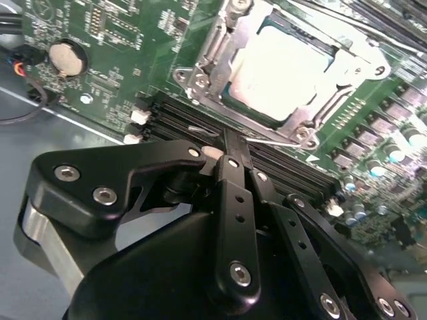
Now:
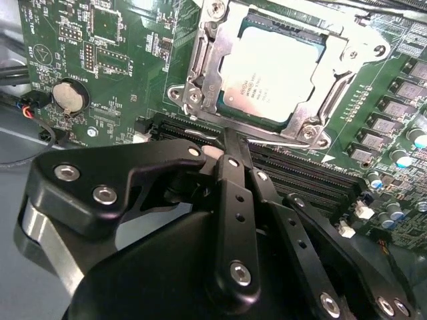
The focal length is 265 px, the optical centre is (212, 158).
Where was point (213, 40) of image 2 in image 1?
[230, 31]
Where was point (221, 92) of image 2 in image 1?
[229, 83]
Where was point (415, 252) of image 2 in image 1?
[366, 246]
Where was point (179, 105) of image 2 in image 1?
[182, 87]
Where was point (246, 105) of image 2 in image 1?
[249, 99]
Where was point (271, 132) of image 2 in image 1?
[267, 128]
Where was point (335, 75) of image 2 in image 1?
[337, 85]
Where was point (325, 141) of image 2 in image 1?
[313, 143]
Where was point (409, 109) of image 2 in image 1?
[392, 126]
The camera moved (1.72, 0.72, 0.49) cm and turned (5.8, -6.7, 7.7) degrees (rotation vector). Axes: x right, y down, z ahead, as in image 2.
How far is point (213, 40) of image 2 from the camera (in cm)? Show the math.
Same point in image 1: (230, 31)
Lens distortion: small
Corrected for the turn = (230, 31) rotated by (-5.8, 6.7, -7.7) degrees = (245, 58)
Shift in x = 245 - 213 = 32 px
Pixels from centre = 245 - 212 = 33 px
Depth = (focal length * move right - pixels from centre * move ahead) / shift = (265 * 1.72 - 33 * 0.49) / 32 = (455.8 - 16.17) / 32 = 439.63 / 32 = 13.7 cm
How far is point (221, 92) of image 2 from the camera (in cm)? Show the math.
Same point in image 1: (229, 83)
Lens distortion: small
Corrected for the turn = (229, 83) rotated by (-5.8, 6.7, -7.7) degrees = (251, 107)
Shift in x = 251 - 221 = 30 px
Pixels from centre = 251 - 212 = 39 px
Depth = (focal length * move right - pixels from centre * move ahead) / shift = (265 * 1.72 - 39 * 0.49) / 30 = (455.8 - 19.11) / 30 = 436.69 / 30 = 14.6 cm
